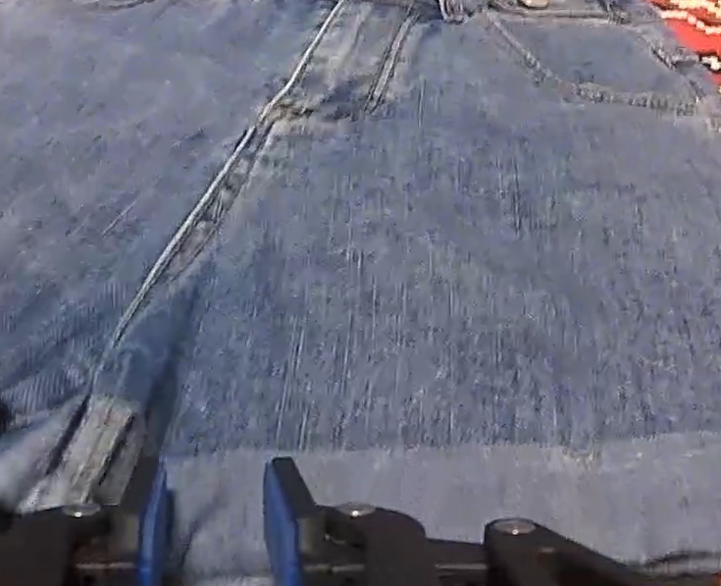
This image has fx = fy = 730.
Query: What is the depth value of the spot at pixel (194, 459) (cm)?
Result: 17 centimetres.
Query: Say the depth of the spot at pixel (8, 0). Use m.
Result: 0.35 metres.
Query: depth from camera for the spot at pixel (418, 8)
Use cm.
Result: 34 centimetres.
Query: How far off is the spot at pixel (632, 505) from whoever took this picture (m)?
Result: 0.18 metres.
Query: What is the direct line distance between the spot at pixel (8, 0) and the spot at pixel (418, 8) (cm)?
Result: 23 centimetres.
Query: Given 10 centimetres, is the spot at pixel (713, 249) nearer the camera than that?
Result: No.
